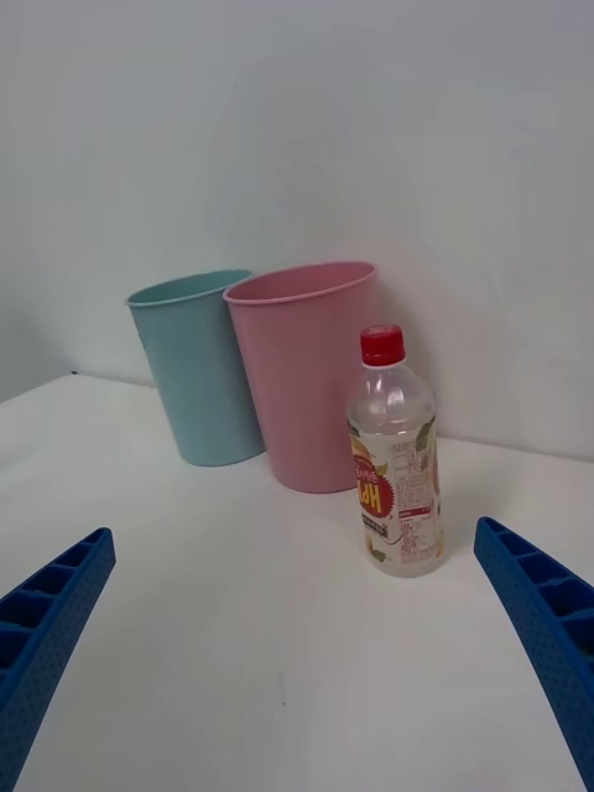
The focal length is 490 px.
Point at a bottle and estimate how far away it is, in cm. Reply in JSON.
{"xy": [396, 464], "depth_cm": 36.0}
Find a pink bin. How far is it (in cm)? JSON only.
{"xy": [303, 373], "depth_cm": 47.4}
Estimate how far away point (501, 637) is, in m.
0.341
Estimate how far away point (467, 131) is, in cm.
44.7
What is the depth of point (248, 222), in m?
0.634
